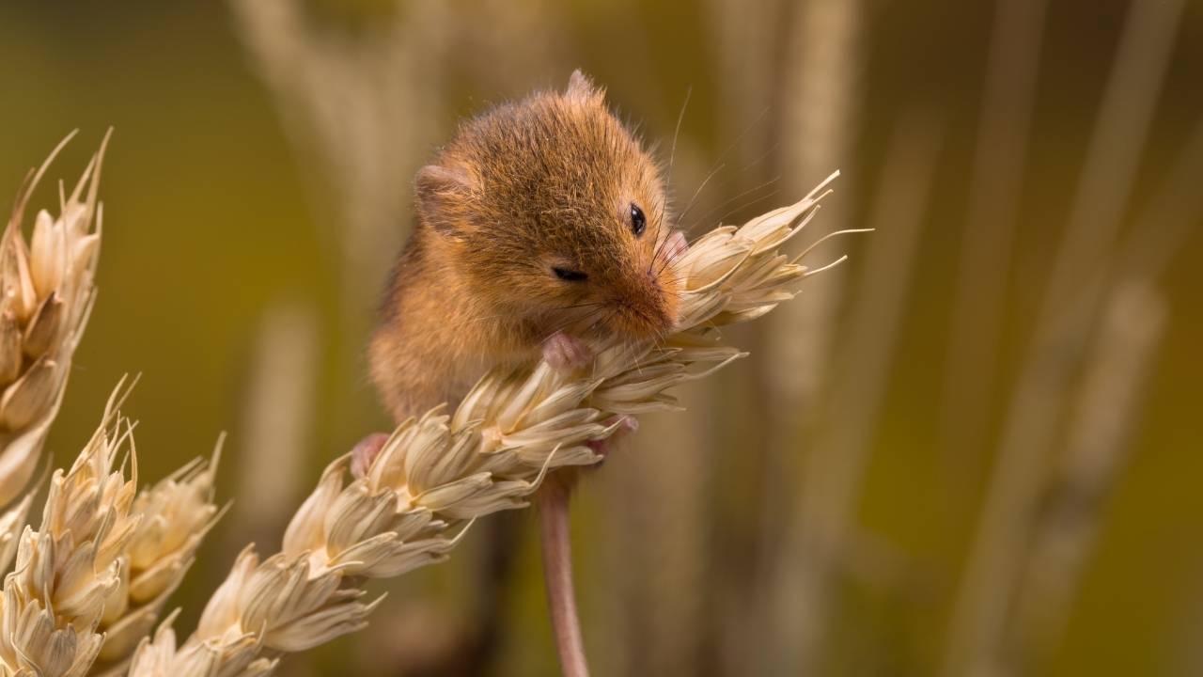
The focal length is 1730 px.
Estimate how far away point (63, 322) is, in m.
0.135
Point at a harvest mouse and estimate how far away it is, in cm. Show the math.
Position in the image: (526, 249)
Edge pixels: (383, 401), (636, 138)
Apparent span = sqrt((636 - 383)**2 + (401 - 138)**2) = 365 px
Real span ~ 3.4 cm
Distance = focal length * real span / apparent span = 1730 * 3.4 / 365 = 16.1 cm
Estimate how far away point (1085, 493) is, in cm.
20.4
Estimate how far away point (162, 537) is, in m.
0.137
